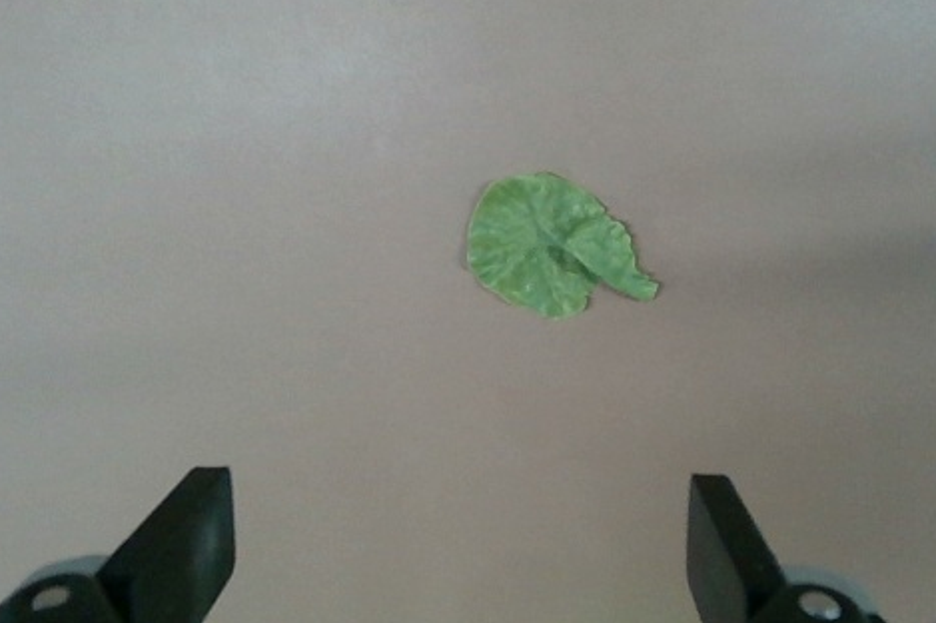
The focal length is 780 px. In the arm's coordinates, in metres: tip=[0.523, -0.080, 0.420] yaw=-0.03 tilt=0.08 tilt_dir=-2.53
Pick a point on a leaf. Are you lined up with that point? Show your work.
Leaf: at (547, 240)
Going straight down, the gripper lands at: (531, 229)
Gap right in the picture ~ 0.011 m
Gap up in the picture ~ -0.009 m
Picture right, in the arm's axes = (cos(yaw), sin(yaw)) = (cos(-0.03), sin(-0.03)) = (1.000, -0.030)
Picture up, in the arm's axes = (-sin(yaw), cos(yaw)) = (0.030, 1.000)
Move = gap right * picture right + gap up * picture up = 0.011 * (1.000, -0.030) + (-0.009) * (0.030, 1.000) = (0.011, -0.009) m
New position = tip + move = (0.523, -0.080) + (0.011, -0.009) = (0.534, -0.089) m
Length of the move = sqrt(0.011**2 + (-0.009)**2) = 0.014 m
Lined up (within 0.02 m)? 0.014 < 0.02, so yes
